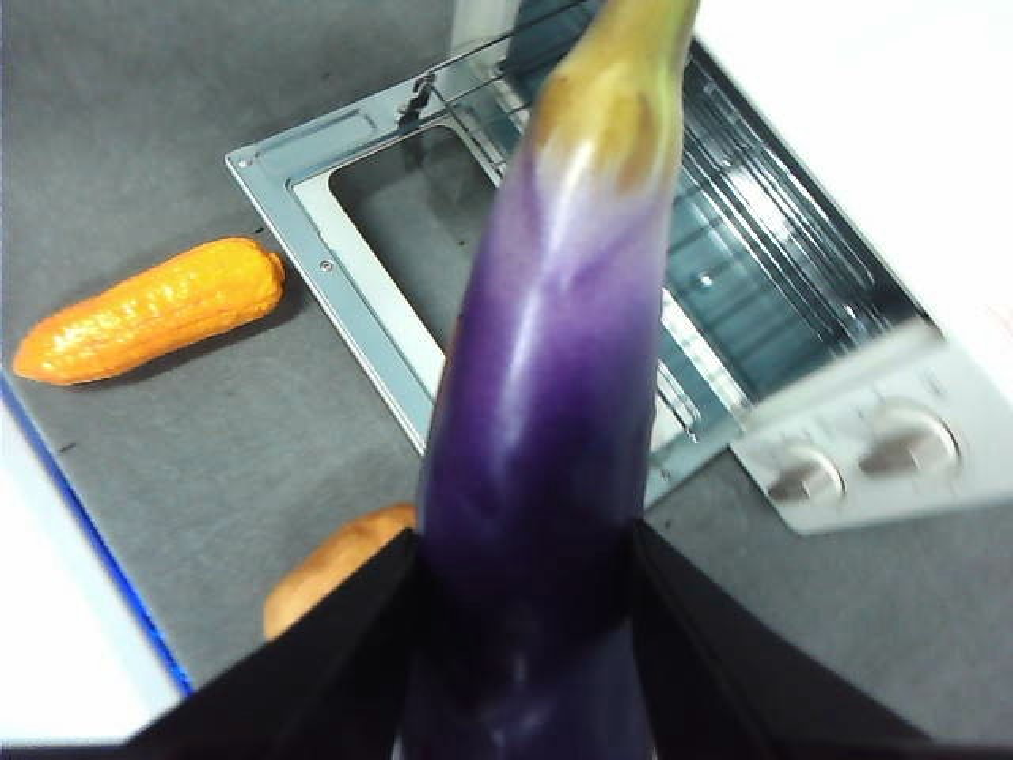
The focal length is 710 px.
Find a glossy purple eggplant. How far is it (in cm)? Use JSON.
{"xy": [546, 398], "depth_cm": 9.5}
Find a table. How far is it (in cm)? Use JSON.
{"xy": [144, 111], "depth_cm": 44.1}
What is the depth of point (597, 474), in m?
0.098
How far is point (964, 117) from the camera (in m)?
0.296
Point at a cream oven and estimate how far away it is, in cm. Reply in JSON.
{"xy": [887, 364], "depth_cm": 29.6}
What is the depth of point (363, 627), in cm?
8.7
